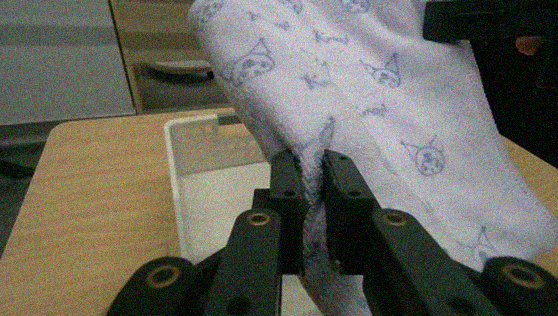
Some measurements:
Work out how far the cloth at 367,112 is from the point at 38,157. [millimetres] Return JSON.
{"value_mm": 1494}
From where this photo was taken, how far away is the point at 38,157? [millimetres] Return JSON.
{"value_mm": 1206}
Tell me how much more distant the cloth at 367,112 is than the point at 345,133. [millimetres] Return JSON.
{"value_mm": 50}
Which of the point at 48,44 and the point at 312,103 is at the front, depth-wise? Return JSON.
{"value": "point at 312,103"}
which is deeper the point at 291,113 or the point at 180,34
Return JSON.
{"value": "point at 180,34"}
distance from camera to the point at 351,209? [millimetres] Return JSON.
{"value_mm": 76}
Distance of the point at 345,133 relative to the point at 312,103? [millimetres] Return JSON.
{"value_mm": 19}
